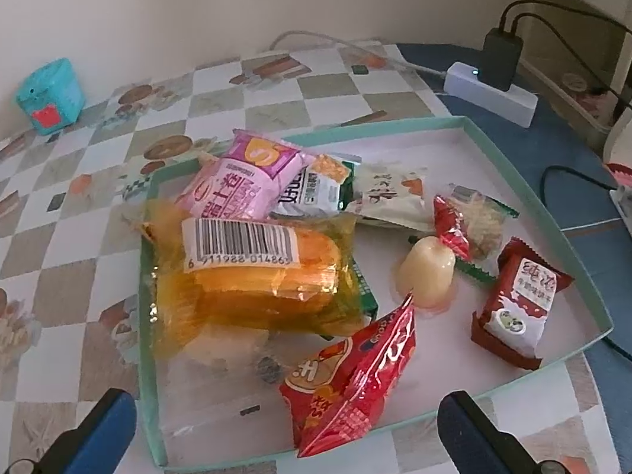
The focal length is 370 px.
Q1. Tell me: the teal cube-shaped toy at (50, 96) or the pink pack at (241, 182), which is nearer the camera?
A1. pink pack

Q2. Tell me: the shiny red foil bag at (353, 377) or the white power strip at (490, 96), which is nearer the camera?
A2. shiny red foil bag

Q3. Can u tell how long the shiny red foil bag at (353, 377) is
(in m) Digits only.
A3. 0.058

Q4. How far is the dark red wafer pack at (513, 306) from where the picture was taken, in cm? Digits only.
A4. 18.6

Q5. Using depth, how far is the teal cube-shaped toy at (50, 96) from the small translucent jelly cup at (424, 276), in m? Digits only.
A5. 0.496

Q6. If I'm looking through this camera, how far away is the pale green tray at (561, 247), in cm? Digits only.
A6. 20.9

